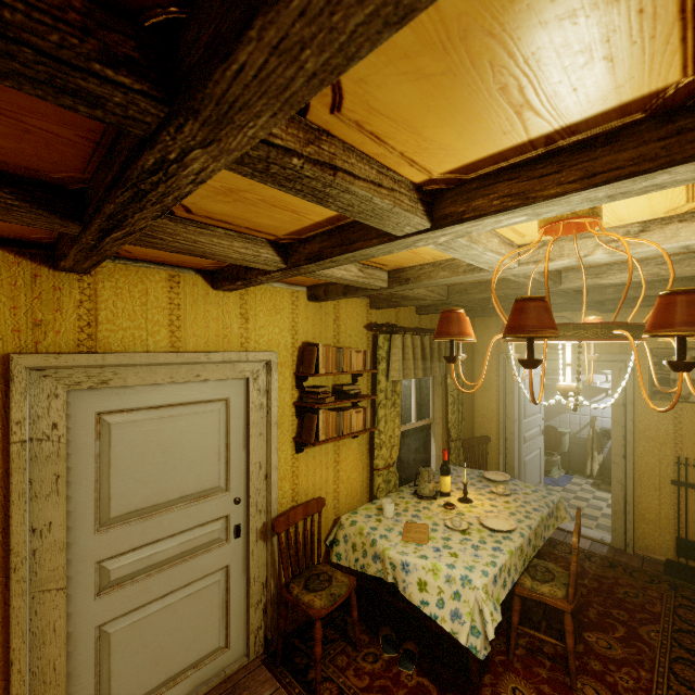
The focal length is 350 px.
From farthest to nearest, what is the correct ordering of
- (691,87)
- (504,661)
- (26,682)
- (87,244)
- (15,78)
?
(504,661)
(26,682)
(87,244)
(691,87)
(15,78)

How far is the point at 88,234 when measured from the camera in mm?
1248

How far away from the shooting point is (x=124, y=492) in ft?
6.89

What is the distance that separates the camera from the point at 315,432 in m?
2.85

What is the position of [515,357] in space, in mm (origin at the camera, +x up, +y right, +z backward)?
(-54, 871, -1805)

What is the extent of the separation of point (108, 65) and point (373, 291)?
2073 mm

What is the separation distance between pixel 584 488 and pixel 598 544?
6.43ft

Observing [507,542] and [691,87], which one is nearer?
[691,87]

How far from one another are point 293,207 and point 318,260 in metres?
0.34

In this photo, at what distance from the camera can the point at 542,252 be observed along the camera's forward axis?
173 cm

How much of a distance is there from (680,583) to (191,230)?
5.35 m

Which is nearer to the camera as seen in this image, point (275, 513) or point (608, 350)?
point (275, 513)

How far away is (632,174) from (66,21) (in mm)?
1137

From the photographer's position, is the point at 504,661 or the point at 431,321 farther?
the point at 431,321

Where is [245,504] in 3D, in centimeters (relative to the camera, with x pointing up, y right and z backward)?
(-121, -78, -268)

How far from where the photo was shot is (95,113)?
62 cm

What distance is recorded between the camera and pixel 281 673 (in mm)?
2539

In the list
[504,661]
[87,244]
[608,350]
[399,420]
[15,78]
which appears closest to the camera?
[15,78]

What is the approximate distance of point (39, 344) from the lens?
1.79 meters

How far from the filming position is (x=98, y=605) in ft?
6.59

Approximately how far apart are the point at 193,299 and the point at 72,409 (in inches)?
36.6

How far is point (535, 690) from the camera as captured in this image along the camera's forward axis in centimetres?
242

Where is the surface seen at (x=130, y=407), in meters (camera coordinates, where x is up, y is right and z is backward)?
(-0.37, -1.33, -2.13)
